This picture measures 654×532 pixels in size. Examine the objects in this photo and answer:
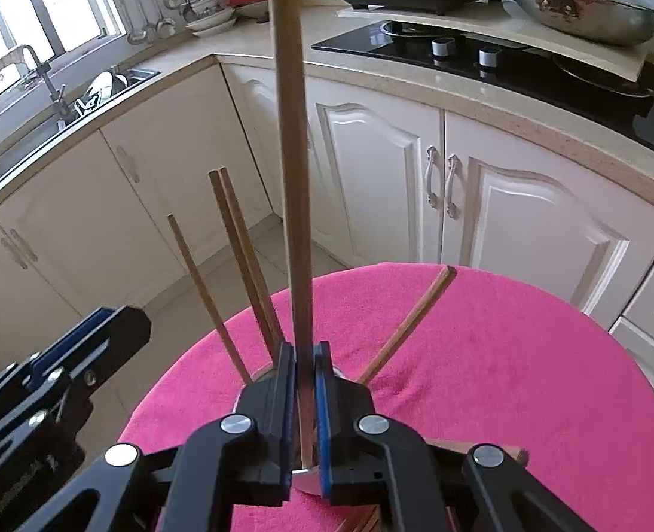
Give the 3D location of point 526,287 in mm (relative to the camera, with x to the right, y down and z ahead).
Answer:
(216, 24, 355)

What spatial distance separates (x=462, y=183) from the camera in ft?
2.014

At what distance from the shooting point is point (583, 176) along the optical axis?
0.403 m

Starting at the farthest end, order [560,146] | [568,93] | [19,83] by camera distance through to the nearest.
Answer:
[19,83] > [568,93] > [560,146]

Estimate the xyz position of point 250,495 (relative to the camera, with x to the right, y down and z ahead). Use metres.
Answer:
(-0.015, 0.049, 0.066)

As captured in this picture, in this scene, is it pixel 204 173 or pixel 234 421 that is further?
pixel 204 173

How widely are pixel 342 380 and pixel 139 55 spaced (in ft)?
5.412

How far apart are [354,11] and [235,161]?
2.337 ft

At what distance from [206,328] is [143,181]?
0.557 metres

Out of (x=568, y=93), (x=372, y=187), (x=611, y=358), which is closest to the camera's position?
(x=611, y=358)

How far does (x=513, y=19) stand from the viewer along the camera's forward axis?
0.514 meters

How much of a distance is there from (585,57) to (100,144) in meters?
1.149

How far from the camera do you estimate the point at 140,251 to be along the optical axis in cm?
114.8

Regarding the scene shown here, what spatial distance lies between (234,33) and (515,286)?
128.5cm

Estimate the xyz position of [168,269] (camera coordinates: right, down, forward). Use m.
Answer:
(-0.583, 0.014, 1.269)

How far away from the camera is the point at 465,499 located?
0.064 meters

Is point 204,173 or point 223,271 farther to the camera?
point 223,271

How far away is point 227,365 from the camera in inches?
14.14

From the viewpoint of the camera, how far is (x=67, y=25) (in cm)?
102.0

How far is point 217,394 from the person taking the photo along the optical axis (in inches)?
13.33

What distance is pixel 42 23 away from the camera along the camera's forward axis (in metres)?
0.921

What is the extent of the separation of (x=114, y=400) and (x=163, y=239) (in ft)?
2.023

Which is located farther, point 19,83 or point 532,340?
point 19,83
